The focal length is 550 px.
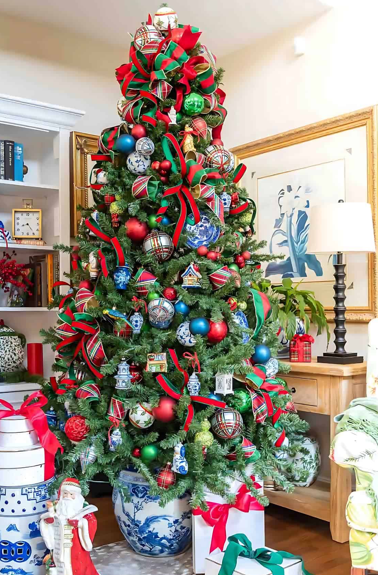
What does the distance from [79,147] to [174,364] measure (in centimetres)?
183

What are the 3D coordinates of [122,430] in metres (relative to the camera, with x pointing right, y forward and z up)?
(-0.24, 2.01, -0.52)

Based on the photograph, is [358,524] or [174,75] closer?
[358,524]

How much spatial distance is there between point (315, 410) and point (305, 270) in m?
0.84

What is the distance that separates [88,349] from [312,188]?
161cm

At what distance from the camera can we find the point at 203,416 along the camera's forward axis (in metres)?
1.97

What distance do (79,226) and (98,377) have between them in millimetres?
703

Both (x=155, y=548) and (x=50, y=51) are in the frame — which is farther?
(x=50, y=51)

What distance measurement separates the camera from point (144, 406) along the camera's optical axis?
198 centimetres

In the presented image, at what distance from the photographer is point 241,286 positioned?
2.18 metres

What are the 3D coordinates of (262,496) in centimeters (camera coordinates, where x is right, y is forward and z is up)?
(27, 203, -77)

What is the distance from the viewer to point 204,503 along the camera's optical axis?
76.0 inches

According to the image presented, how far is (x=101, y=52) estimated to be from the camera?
3.51 m

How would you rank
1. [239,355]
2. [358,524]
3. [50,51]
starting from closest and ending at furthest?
[358,524], [239,355], [50,51]

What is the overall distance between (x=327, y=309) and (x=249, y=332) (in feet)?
3.22

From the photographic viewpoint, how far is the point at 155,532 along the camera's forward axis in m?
2.08

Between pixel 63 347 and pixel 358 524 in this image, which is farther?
pixel 63 347

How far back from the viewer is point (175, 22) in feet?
7.40

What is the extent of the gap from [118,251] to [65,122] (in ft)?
4.03

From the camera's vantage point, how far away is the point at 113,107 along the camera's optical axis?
11.7 feet

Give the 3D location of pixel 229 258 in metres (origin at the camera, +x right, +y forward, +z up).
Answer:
(0.16, 2.21, 0.11)

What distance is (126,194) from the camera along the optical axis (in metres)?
2.18

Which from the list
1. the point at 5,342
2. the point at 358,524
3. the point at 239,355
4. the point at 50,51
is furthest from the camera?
the point at 50,51
